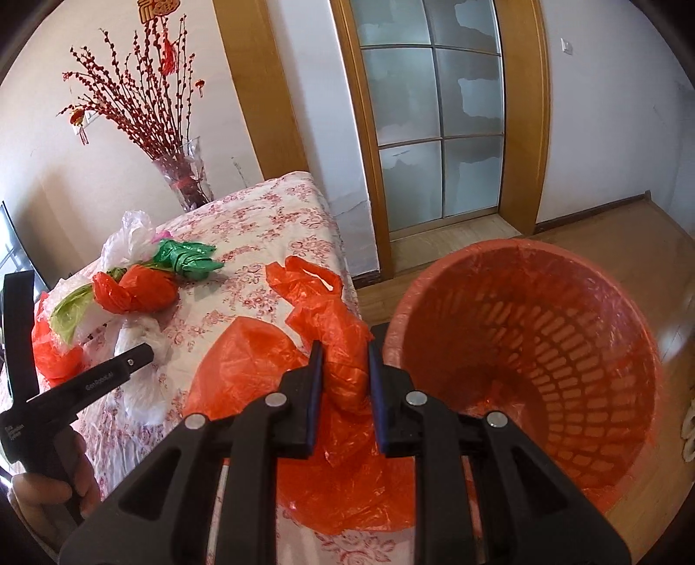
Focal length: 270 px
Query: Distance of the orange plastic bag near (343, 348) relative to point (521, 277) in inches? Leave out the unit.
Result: 10.0
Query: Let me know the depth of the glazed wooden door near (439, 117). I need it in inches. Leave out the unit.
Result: 43.9
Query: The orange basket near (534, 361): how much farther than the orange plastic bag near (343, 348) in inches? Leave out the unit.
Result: 7.8
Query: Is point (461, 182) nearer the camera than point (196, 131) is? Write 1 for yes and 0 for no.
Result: 0
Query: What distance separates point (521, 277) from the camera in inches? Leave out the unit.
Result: 10.3
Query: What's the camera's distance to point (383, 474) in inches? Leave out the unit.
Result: 3.6
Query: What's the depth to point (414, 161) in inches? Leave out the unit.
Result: 49.6
